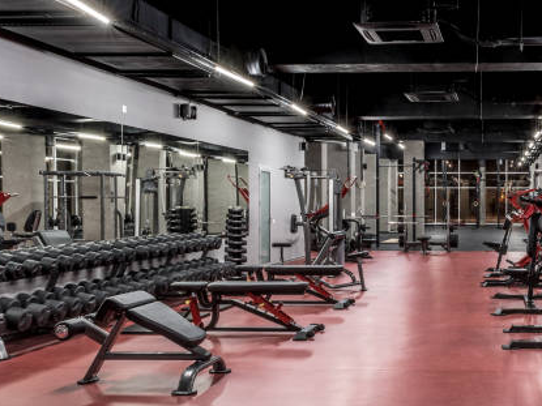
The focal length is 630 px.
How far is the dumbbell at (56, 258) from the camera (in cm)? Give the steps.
Opposite edges: (39, 261), (74, 261)
Real size: about 32.4 cm
Apparent size = 74 - 39 = 35 px
Depth = focal length * real size / apparent size = 630 * 32.4 / 35 = 583.2 cm
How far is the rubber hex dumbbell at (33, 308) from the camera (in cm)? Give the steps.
Opposite edges: (32, 292), (46, 326)
Real size: about 29.5 cm
Apparent size = sqrt((46 - 32)^2 + (326 - 292)^2) = 37 px
Depth = focal length * real size / apparent size = 630 * 29.5 / 37 = 502.3 cm
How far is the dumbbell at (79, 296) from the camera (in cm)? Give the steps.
Opposite edges: (61, 299), (97, 299)
Real size: about 32.9 cm
Apparent size = 97 - 61 = 36 px
Depth = focal length * real size / apparent size = 630 * 32.9 / 36 = 575.8 cm
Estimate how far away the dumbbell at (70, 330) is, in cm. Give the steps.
Opposite edges: (53, 334), (83, 324)
Real size: about 20.9 cm
Apparent size = sqrt((83 - 53)^2 + (334 - 324)^2) = 32 px
Depth = focal length * real size / apparent size = 630 * 20.9 / 32 = 411.5 cm
